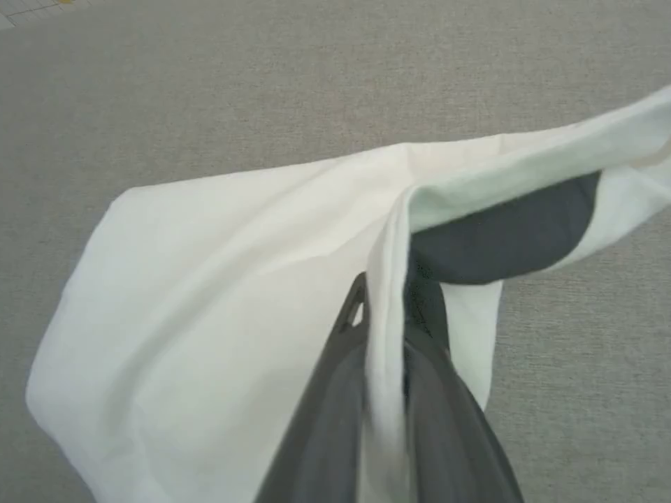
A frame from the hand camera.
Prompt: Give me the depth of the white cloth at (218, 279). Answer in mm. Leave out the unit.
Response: 192

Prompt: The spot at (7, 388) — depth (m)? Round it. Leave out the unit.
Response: 0.23

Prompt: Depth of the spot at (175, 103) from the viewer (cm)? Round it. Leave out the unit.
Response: 27

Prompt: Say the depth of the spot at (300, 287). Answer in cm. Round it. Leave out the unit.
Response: 18

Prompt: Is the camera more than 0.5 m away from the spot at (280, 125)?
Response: No.

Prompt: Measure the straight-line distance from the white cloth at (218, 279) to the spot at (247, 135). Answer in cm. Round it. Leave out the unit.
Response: 10

